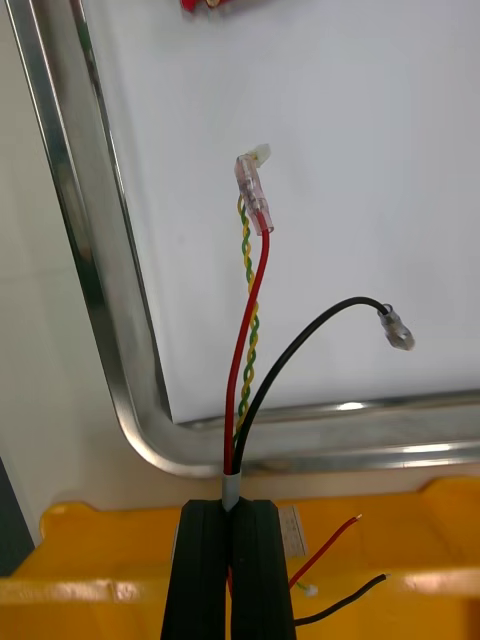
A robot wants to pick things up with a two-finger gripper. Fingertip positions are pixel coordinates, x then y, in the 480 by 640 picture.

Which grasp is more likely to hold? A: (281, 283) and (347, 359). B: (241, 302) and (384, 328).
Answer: A

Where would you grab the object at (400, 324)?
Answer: [[279, 328], [424, 352]]

